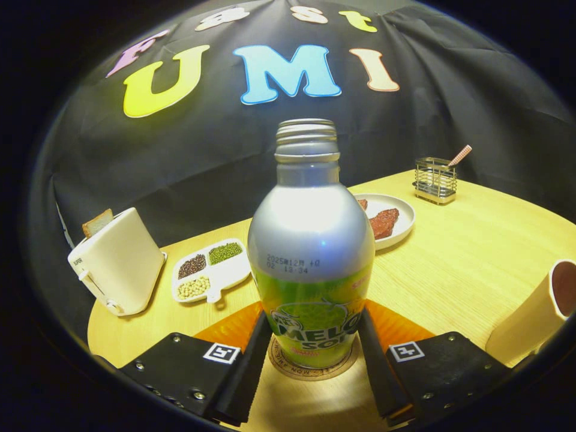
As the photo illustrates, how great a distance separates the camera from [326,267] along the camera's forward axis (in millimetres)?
73

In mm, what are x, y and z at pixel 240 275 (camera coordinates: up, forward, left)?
(-99, 271, 72)

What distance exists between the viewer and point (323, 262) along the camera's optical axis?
2.86 inches

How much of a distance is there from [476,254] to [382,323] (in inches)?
8.96

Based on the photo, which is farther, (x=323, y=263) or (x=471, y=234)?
(x=471, y=234)

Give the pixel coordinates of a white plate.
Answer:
(405,223)

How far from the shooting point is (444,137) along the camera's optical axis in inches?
24.87

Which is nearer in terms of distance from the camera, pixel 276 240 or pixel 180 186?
pixel 276 240

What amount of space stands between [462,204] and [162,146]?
2.524 feet

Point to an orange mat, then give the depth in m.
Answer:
(225, 328), 0.095 m

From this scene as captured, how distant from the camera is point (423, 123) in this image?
615 mm

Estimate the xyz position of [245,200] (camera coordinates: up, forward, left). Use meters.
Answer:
(0.050, 0.552, 0.123)

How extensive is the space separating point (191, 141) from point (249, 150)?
0.562 feet

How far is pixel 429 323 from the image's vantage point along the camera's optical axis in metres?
0.12

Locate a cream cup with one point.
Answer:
(543, 309)

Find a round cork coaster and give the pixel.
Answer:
(285, 371)

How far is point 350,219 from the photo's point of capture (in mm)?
78

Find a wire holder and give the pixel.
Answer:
(436, 180)

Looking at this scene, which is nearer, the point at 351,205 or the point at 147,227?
the point at 351,205

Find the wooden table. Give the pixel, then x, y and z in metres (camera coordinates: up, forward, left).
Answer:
(465,264), at (-0.072, 0.171, -0.231)

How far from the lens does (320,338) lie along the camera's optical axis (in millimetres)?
92

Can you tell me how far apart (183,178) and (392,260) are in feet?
1.75

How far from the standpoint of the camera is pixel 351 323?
0.09 metres
